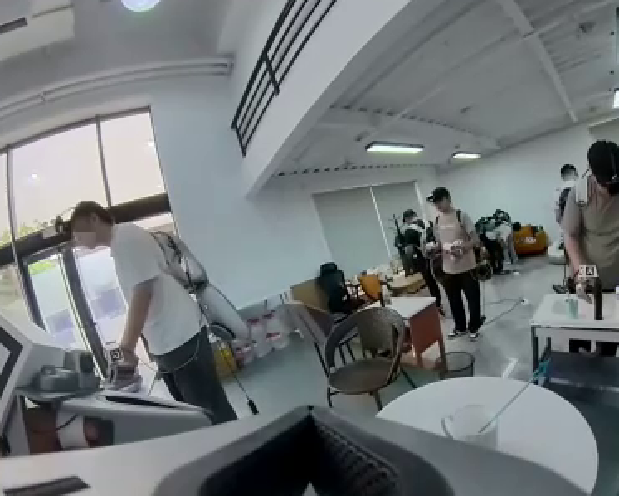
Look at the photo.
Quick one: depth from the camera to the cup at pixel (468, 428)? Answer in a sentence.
The cup at pixel (468, 428) sits 0.33 meters from the camera.
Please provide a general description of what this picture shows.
The picture shows a bright, white-walled indoor space with large windows, where several people, some wearing backpacks and headgear, stand among tables and chairs.
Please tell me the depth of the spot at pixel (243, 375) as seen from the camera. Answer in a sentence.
The estimated depth of the spot at pixel (243, 375) from the camera is 2.89 meters.
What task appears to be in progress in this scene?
Several people wearing body-mounted equipment appear to be handling objects at separate work areas.
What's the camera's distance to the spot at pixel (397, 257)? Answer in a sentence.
Seen from the camera, the spot at pixel (397, 257) lies at a depth of 5.54 meters.
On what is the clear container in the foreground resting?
The clear container is resting on the round white table.
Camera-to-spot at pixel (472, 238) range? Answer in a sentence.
In this image, the depth of the spot at pixel (472, 238) is roughly 2.45 meters.
